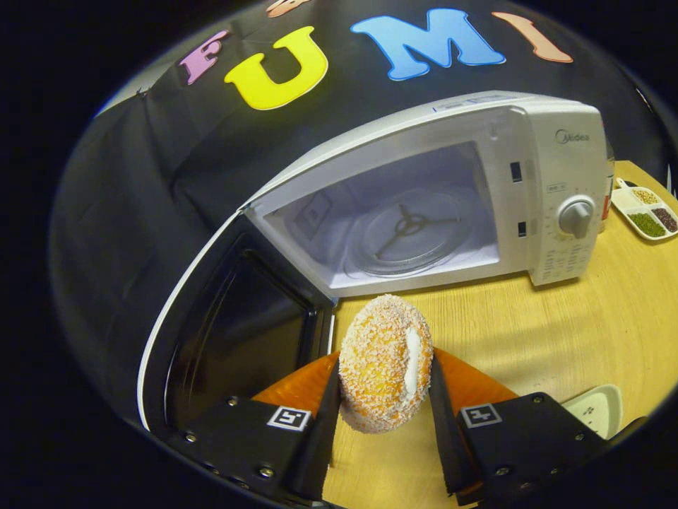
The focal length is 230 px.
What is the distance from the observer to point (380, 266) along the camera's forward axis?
0.33 meters

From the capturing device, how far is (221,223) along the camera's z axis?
0.84 m

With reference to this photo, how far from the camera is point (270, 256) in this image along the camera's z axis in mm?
301

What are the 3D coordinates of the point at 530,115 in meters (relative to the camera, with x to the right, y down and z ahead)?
(0.120, -0.111, 0.083)

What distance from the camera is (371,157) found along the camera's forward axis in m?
0.18

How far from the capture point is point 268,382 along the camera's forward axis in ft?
0.68

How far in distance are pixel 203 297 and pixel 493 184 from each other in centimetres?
30.0

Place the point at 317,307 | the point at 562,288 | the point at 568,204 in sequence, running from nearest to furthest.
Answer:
the point at 568,204, the point at 562,288, the point at 317,307

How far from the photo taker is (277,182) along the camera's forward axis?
9.44 inches

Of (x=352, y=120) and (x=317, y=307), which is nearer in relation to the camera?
(x=317, y=307)

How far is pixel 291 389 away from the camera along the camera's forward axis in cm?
9.3

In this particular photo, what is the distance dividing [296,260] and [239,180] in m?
0.60

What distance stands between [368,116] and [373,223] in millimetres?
357

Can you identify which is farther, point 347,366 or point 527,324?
point 527,324

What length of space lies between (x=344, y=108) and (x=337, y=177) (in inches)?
18.36

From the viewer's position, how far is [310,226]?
14.79 inches

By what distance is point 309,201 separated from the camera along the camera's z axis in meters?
0.40

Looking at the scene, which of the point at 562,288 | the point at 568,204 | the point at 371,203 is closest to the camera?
the point at 568,204

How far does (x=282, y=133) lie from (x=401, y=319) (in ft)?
2.28

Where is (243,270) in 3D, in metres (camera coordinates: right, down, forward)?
(-0.115, 0.020, 0.255)

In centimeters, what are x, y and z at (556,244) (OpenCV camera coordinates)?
(20.9, -1.3, 14.6)

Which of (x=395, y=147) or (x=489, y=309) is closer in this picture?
(x=395, y=147)

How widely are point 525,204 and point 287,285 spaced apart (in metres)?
0.31
